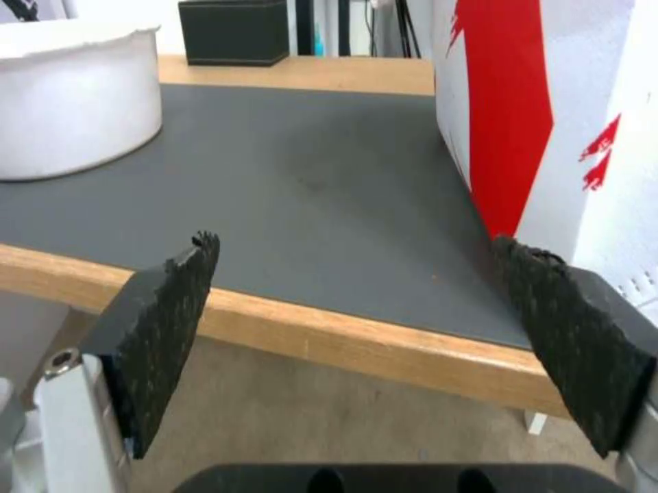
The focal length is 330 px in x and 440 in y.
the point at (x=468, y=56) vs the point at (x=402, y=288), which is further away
The point at (x=402, y=288).

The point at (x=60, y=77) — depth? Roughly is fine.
29 centimeters.

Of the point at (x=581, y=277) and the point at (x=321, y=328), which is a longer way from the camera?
The point at (x=321, y=328).

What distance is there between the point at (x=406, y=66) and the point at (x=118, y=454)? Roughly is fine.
72 centimeters.

